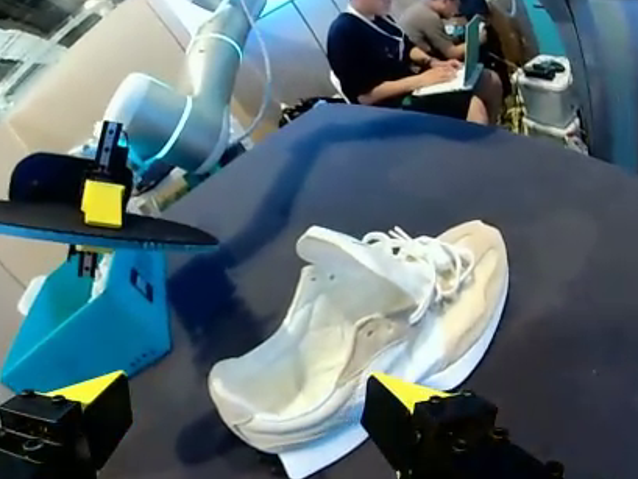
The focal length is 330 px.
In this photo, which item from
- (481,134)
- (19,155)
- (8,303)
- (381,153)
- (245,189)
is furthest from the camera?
(19,155)

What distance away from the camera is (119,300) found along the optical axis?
0.373 m

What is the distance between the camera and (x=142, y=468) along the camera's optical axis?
27.4cm

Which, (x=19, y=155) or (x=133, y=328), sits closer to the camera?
(x=133, y=328)

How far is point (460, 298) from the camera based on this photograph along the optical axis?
0.241m

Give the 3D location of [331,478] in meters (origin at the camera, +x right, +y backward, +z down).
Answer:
(0.021, -0.220, 0.193)

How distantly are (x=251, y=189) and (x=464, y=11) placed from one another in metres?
2.243

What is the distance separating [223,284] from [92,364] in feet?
0.806

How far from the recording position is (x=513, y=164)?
41.1cm

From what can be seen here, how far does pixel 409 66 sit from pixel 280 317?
143.3cm

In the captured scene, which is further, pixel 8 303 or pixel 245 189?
pixel 8 303

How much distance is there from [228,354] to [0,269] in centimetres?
246.8

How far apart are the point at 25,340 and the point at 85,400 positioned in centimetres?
63.4

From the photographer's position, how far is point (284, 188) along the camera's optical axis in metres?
0.675

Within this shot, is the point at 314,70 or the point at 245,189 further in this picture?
the point at 314,70

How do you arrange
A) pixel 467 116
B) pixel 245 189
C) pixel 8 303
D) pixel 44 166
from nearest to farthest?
pixel 44 166
pixel 245 189
pixel 467 116
pixel 8 303

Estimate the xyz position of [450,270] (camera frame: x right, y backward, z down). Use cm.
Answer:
(10.4, -24.4, 2.3)

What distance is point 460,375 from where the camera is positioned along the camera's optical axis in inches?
9.33

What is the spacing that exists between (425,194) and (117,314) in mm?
455

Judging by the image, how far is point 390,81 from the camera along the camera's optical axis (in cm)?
135.0

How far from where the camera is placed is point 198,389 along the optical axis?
351 millimetres

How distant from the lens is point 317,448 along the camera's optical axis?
22.1 centimetres

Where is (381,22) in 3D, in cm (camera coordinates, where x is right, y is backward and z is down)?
(33.6, -125.4, -97.4)
